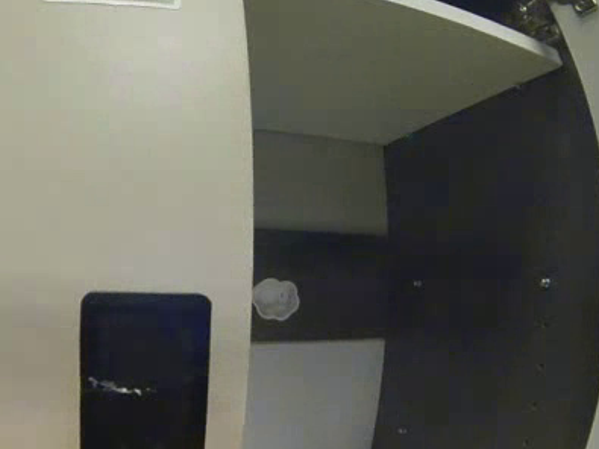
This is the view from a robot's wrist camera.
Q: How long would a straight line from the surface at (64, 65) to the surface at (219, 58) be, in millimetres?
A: roughly 51mm
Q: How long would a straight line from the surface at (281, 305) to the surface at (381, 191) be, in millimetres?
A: roughly 187mm
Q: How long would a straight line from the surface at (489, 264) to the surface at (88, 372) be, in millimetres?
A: roughly 386mm
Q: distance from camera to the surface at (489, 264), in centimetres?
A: 41.2cm.
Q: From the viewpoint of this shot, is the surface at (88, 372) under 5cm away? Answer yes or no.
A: No
